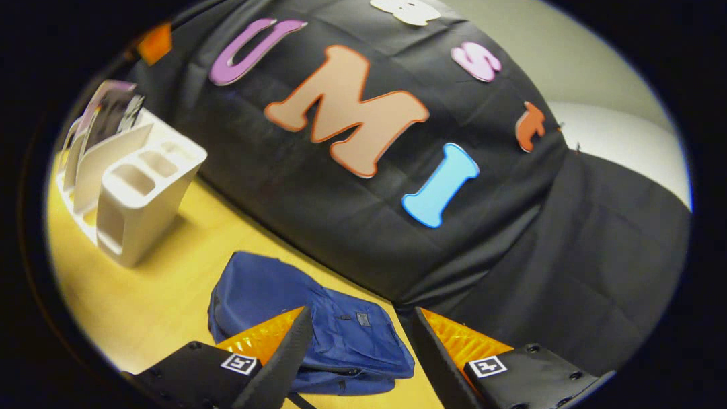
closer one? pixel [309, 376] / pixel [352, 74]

pixel [309, 376]

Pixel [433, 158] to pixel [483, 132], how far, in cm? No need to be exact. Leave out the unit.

23

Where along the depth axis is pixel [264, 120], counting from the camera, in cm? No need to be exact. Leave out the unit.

50

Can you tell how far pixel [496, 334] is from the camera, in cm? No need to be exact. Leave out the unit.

59

